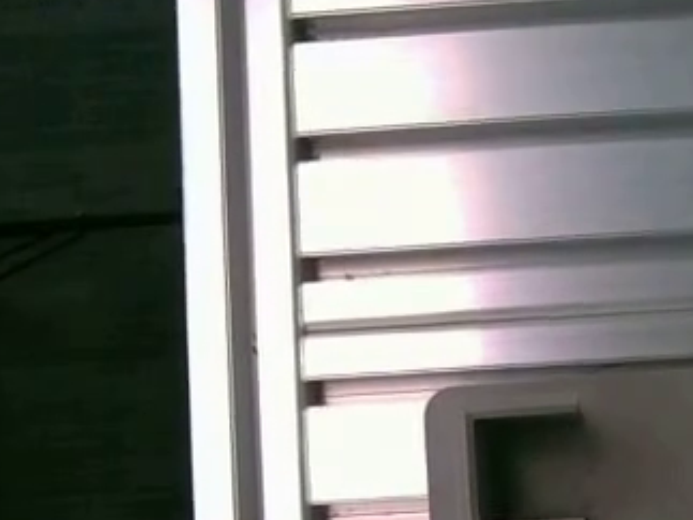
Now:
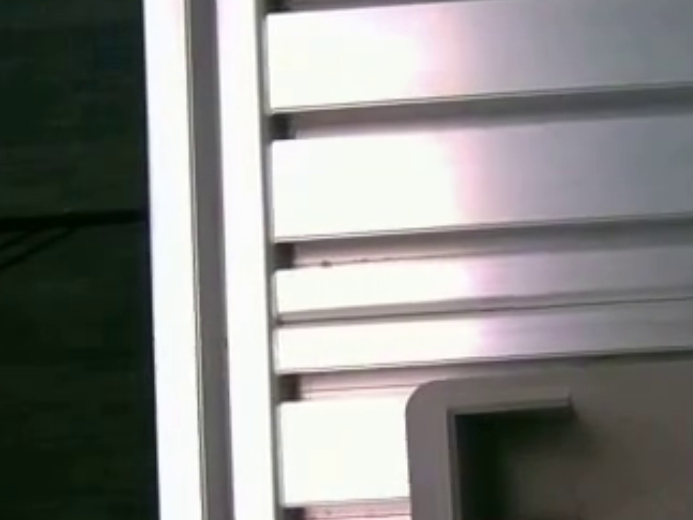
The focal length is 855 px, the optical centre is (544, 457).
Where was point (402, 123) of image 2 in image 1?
[421, 145]
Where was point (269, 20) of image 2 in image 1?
[295, 48]
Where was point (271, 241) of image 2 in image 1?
[297, 256]
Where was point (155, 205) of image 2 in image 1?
[190, 222]
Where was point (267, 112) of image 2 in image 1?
[293, 135]
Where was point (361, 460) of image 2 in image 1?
[383, 461]
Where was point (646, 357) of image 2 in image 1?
[649, 365]
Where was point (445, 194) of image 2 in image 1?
[462, 213]
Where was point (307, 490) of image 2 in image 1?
[332, 489]
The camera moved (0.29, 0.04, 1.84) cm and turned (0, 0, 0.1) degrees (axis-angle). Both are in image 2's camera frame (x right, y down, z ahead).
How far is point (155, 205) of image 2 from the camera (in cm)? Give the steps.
Same point in image 1: (190, 222)
Lens distortion: small
With the camera's turn undone = (190, 222) rotated by (0, 0, -0.1) degrees = (190, 223)
Shift in x = 190 - 155 = 35 px
Pixels from centre = 190 - 544 = -354 px
Depth = (focal length * move right - pixels from centre * move ahead) / shift = (855 * 0.29 - (-354) * 1.84) / 35 = (247.95 - (-651.36)) / 35 = 899.31 / 35 = 25.7 cm
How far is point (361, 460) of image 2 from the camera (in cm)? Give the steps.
Same point in image 1: (383, 461)
Lens distortion: small
With the camera's turn undone = (383, 461) rotated by (0, 0, -0.1) degrees = (383, 461)
Shift in x = 383 - 361 = 22 px
Pixels from centre = 383 - 544 = -161 px
Depth = (focal length * move right - pixels from centre * move ahead) / shift = (855 * 0.29 - (-161) * 1.84) / 22 = (247.95 - (-296.24)) / 22 = 544.19 / 22 = 24.7 cm
